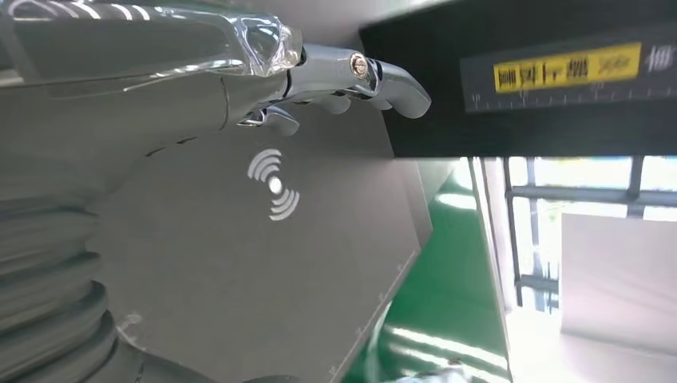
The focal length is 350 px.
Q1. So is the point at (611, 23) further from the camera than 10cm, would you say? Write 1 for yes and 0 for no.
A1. 1

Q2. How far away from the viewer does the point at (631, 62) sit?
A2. 23.4cm

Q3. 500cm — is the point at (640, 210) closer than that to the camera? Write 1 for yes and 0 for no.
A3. 1

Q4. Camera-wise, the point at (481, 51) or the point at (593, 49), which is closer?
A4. The point at (593, 49)

